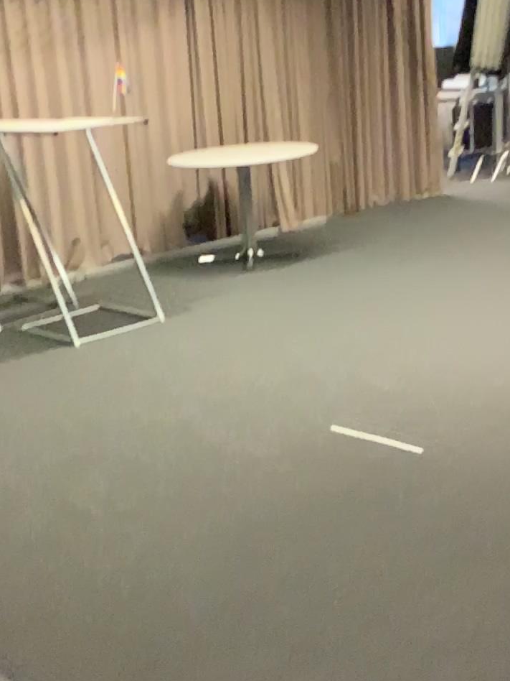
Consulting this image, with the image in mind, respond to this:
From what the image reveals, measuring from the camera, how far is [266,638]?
2.88 metres

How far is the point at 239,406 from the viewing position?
4708 mm

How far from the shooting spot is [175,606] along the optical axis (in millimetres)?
3076

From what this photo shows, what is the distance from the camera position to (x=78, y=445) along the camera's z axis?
4.37 metres

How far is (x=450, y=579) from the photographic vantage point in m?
3.13
